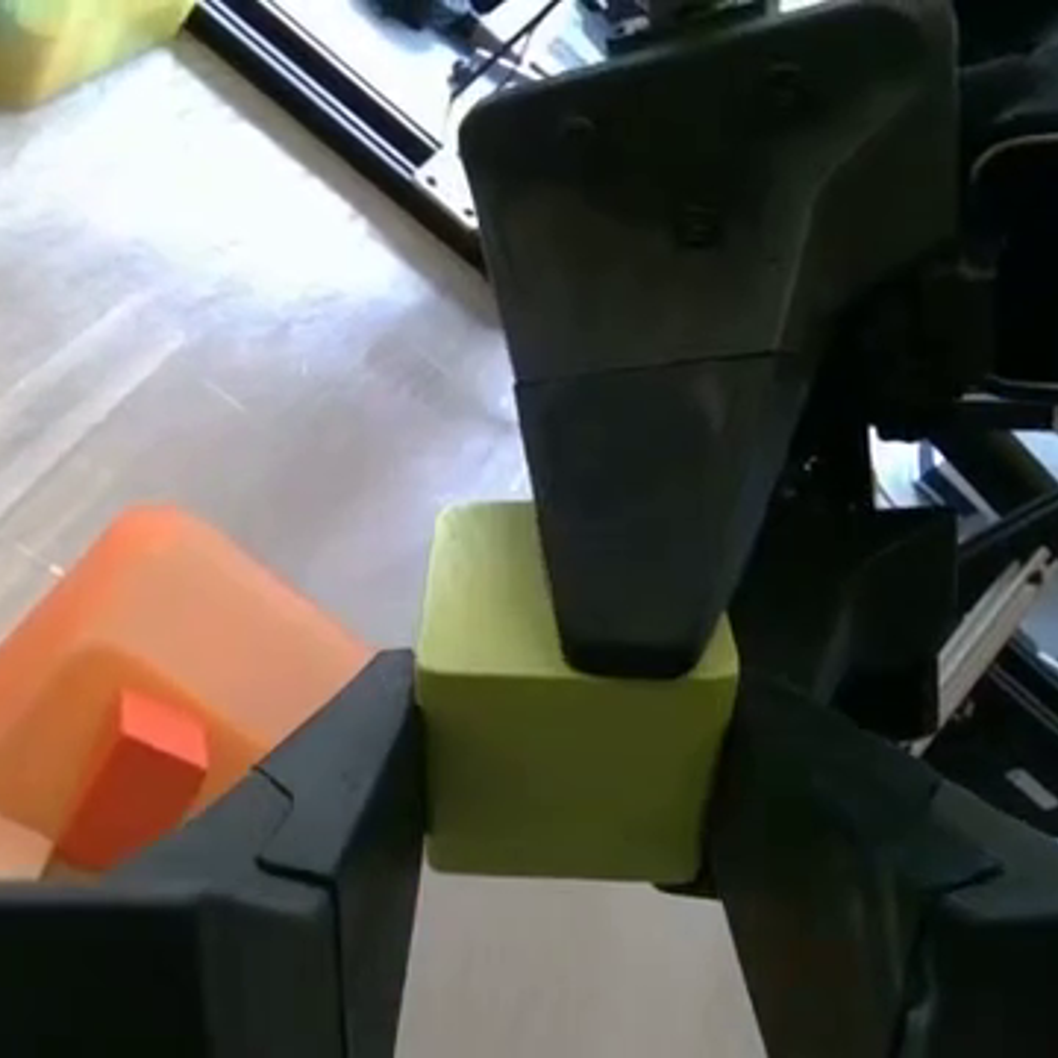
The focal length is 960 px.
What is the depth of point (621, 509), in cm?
9.3
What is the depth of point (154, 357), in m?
0.41
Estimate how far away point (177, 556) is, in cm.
30.0
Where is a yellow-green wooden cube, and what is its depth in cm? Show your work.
Pixel: (568, 700)
Edge pixels: (416, 683), (733, 700)
Size in the image = sqrt((733 - 416)^2 + (700 - 683)^2) = 317 px
Real size ≈ 3.0 cm
Depth = focal length * real size / size in the image = 960 * 3.0 / 317 = 9.1 cm
